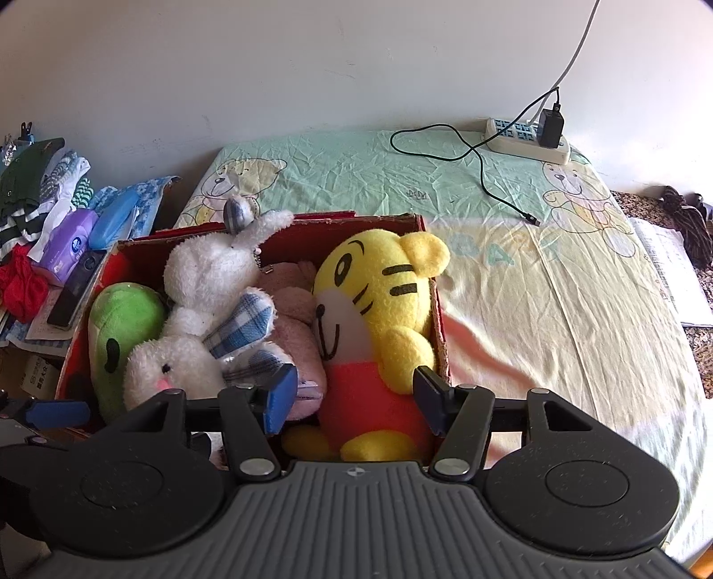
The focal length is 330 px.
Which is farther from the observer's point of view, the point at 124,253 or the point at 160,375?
the point at 124,253

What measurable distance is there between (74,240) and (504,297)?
69.6 cm

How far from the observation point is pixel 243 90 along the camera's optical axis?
1.748 feet

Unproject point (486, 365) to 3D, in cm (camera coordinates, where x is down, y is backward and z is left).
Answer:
(7.7, -31.0, -12.9)

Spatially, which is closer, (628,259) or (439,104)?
(628,259)

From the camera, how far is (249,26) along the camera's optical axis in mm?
427

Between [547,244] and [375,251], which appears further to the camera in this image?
[547,244]

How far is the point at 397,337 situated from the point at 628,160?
86.4 centimetres

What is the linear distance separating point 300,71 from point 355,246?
486 millimetres

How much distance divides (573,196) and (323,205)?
420mm

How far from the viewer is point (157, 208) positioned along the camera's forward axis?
0.54 m

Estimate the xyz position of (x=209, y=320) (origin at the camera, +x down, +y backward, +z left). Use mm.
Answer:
(24, -232, 112)

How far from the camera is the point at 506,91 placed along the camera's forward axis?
518mm

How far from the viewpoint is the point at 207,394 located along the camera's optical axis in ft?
0.55

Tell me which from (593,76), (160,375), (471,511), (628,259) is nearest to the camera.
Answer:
(471,511)

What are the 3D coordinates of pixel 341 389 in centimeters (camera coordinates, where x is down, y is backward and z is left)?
(6.5, -20.8, 1.1)

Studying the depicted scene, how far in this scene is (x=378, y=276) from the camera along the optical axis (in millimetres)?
195

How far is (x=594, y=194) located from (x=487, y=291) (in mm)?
338

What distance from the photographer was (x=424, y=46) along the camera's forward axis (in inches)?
18.36

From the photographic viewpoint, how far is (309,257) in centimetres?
28.5

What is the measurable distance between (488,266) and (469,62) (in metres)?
0.40

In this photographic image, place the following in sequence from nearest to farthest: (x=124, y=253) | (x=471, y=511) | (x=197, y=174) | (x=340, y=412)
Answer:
(x=471, y=511) → (x=340, y=412) → (x=124, y=253) → (x=197, y=174)

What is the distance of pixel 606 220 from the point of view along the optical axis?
42.8cm
